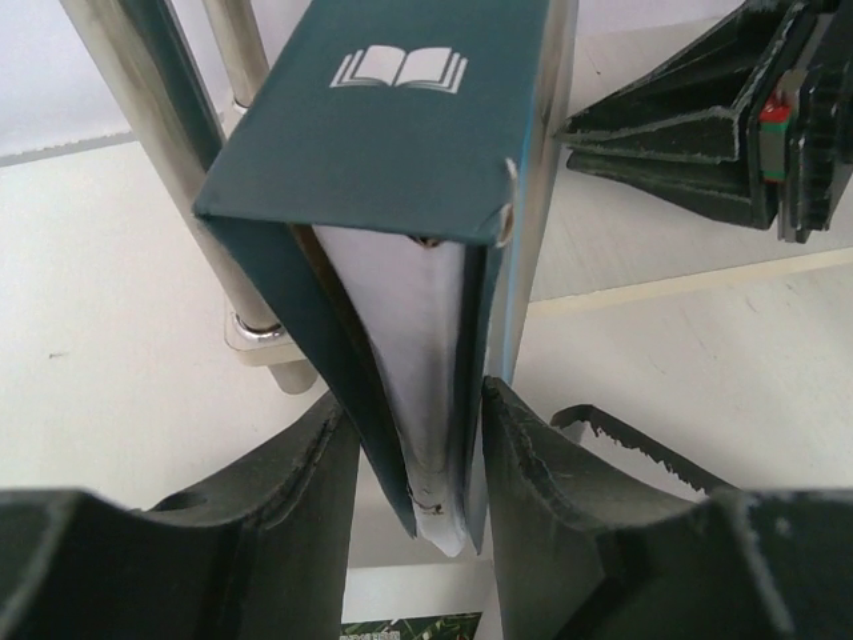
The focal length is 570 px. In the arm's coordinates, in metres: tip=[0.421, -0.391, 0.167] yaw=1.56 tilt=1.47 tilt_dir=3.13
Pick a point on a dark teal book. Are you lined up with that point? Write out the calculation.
Dark teal book: pixel (375, 199)
Going straight down, the gripper lands at: (420, 390)
Gap right in the image: about -0.006 m
Gap up in the image: about -0.009 m, ignoring height (the point only appears above the landing spot because of the viewpoint)
Image right, in the arm's axes = (cos(yaw), sin(yaw)) = (cos(1.56), sin(1.56)) = (0.011, 1.000)
Image up, in the arm's axes = (-sin(yaw), cos(yaw)) = (-1.000, 0.011)
Move = gap right * image right + gap up * image up = -0.006 * (0.011, 1.000) + (-0.009) * (-1.000, 0.011) = (0.009, -0.006) m
Goal = tip + move = (0.421, -0.391) + (0.009, -0.006) = (0.430, -0.397) m
Distance to move = sqrt(0.009^2 + (-0.006)^2) = 0.011 m
Lined up (within 0.02 m)? 0.011 < 0.02, so yes
